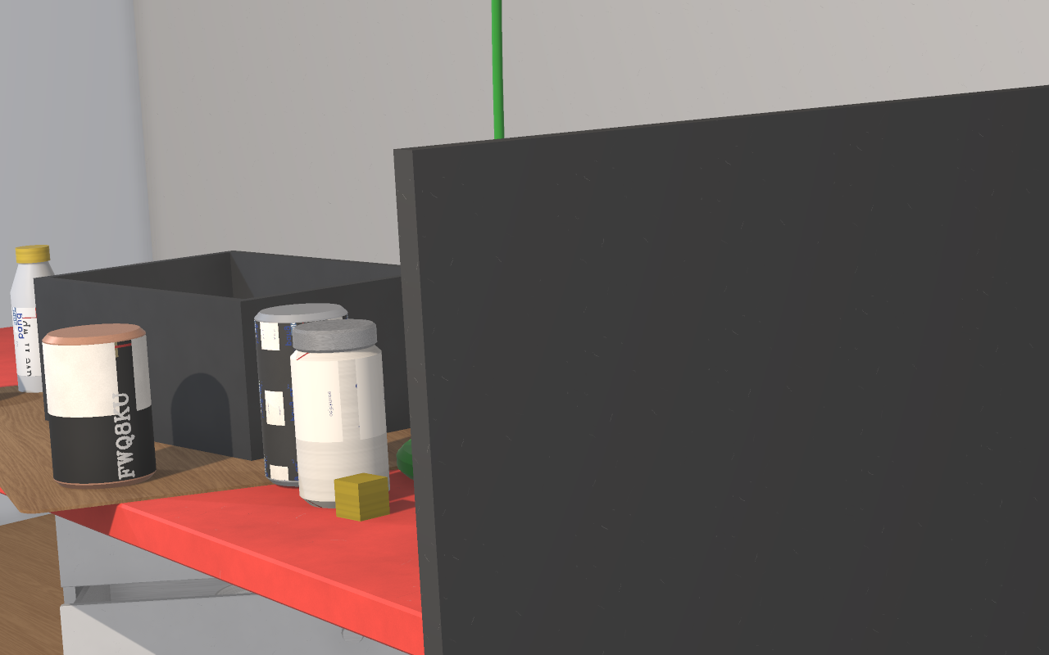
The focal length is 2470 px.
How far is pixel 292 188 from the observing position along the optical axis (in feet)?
17.931

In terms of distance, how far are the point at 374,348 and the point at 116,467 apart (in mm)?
227

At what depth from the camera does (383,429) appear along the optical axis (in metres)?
1.676

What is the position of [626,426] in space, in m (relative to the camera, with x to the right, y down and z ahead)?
(0.058, 0.056, 1.398)

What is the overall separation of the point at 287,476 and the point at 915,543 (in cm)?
45.7

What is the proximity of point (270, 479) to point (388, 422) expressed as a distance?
195 mm

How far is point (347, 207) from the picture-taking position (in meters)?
5.351

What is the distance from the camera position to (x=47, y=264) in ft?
7.250

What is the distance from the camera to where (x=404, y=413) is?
193.0 cm

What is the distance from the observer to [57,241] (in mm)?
5650

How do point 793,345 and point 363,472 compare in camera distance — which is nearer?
point 793,345

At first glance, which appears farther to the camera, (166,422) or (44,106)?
(44,106)

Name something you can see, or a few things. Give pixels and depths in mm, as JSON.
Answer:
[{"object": "jar", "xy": [338, 405], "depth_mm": 1650}]

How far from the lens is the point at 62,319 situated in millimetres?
2018

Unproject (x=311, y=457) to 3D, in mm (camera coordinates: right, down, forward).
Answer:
(-143, 87, 1662)

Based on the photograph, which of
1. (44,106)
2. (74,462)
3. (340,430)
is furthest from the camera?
(44,106)

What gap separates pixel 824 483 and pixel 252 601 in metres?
1.570

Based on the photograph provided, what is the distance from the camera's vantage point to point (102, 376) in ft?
5.739
